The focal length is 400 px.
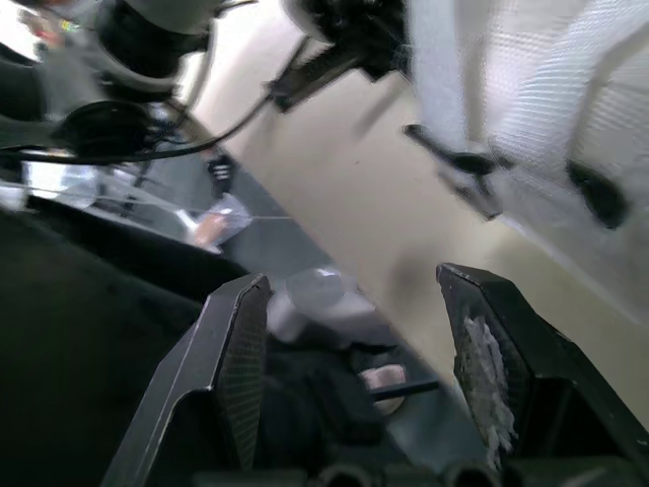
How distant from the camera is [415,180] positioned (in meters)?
0.189

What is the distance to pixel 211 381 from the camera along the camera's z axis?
0.201 ft

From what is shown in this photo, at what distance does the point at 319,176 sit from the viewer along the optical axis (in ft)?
0.784

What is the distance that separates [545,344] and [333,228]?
15.8 centimetres

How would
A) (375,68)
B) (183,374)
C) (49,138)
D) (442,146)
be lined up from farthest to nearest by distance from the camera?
(49,138)
(375,68)
(442,146)
(183,374)

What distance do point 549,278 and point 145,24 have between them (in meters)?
0.259

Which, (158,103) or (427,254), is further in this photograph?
(158,103)

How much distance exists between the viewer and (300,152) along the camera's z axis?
0.855ft

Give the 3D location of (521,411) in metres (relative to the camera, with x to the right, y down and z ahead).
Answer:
(0.032, 0.027, 0.064)

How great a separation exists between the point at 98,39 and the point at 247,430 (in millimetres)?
272

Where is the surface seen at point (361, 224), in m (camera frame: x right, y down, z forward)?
(0.019, -0.012, 0.204)

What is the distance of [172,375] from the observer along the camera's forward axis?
0.210 ft

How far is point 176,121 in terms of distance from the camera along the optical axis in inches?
13.13

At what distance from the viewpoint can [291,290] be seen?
40.5 cm

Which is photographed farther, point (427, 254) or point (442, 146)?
point (427, 254)

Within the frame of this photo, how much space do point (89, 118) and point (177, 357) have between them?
26.0 centimetres

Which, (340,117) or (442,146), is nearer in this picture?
(442,146)

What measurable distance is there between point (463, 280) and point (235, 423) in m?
0.057

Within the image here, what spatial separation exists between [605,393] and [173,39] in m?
0.286

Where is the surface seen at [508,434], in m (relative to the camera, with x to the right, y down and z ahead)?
(0.032, 0.032, 0.067)

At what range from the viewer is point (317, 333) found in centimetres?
38.9

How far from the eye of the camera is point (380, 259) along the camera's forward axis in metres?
0.189

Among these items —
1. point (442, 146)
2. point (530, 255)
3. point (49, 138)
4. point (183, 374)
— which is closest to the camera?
point (183, 374)
